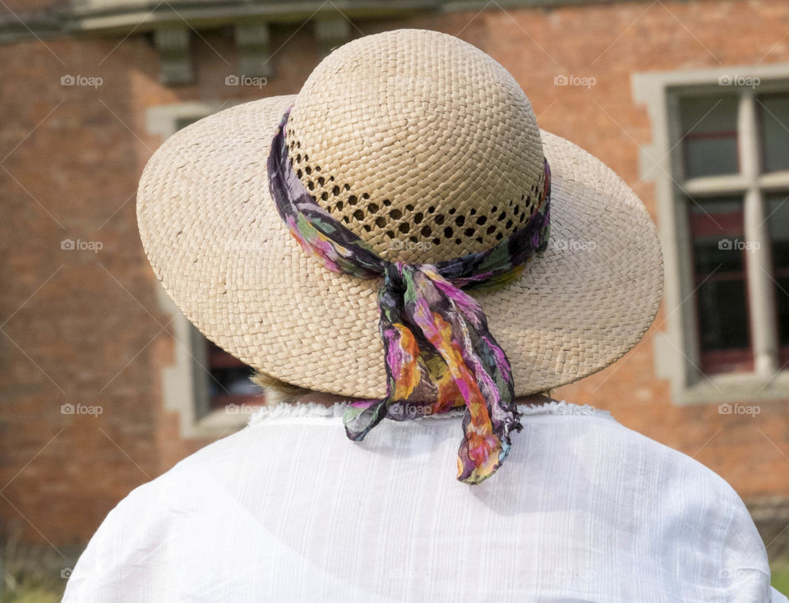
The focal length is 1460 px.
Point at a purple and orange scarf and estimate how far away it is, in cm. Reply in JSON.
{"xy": [426, 322], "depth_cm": 102.3}
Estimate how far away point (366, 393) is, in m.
1.030
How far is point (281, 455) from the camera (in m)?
0.990
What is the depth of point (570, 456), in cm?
100.0
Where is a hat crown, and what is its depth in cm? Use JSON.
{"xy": [417, 145], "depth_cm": 102.4}
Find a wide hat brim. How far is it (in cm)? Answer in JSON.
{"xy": [339, 310], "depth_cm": 107.4}
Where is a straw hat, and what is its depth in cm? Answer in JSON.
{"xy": [408, 202], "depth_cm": 103.0}
